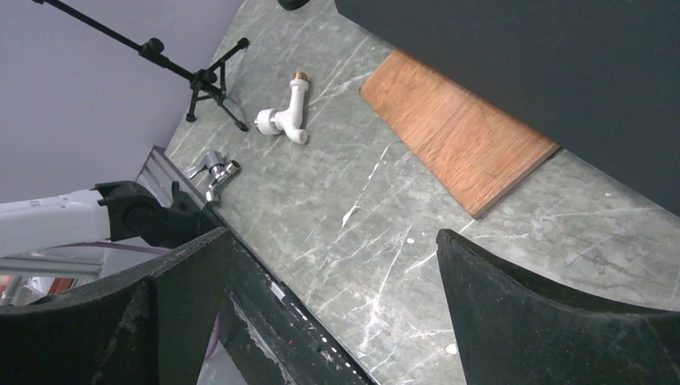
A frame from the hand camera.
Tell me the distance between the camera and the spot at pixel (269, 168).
52.0 cm
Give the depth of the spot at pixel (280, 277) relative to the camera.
45.0 cm
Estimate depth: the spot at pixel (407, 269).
35.2 cm
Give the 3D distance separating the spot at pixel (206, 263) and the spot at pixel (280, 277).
34.2 cm
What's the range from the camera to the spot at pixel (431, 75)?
38.1 cm
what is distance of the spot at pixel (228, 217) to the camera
54.6 cm
